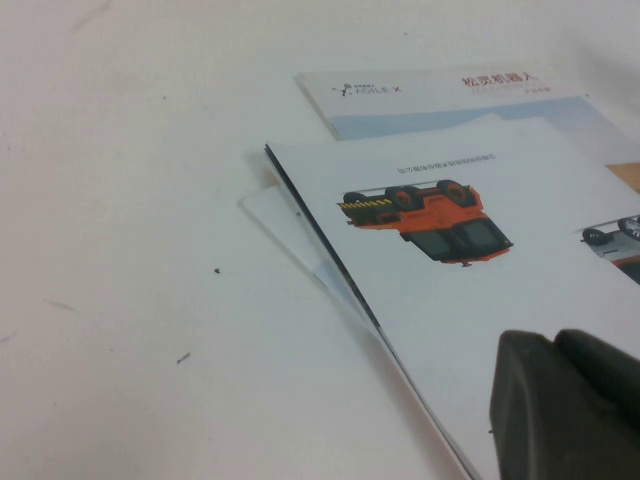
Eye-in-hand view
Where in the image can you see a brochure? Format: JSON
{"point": [450, 271]}

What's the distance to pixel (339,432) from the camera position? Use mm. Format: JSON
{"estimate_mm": 238}

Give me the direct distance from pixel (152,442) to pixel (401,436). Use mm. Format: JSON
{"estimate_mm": 95}

